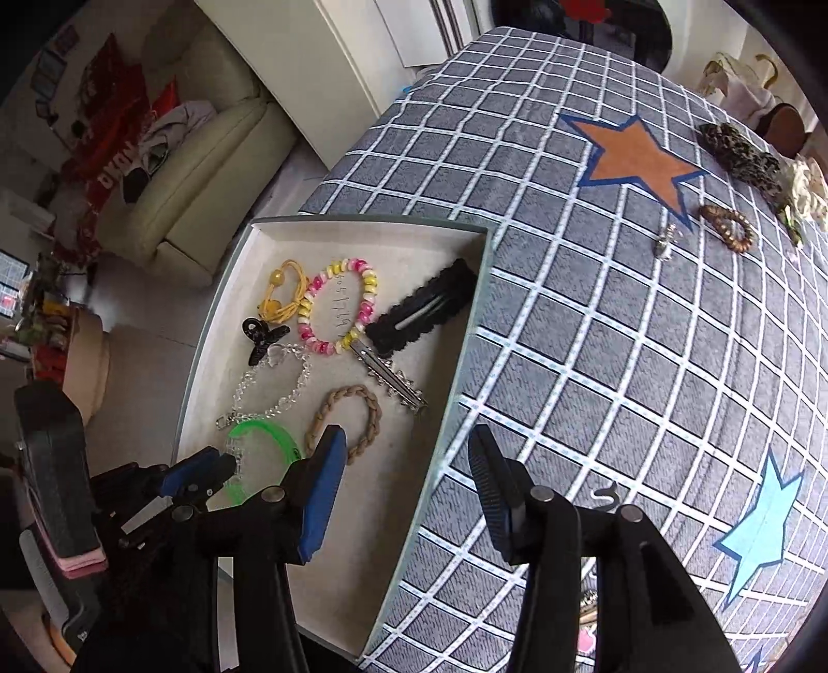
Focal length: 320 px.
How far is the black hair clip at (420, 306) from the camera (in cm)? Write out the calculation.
True size ~ 2.7 cm
Edge pixels: (411, 294), (435, 326)
Apparent size = sqrt((435 - 411)**2 + (326 - 294)**2) = 40 px
Depth = focal length * true size / apparent size = 320 * 2.7 / 40 = 21.6 cm
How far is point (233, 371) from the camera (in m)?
0.25
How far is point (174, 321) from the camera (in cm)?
115.6
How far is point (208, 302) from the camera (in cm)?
110.2
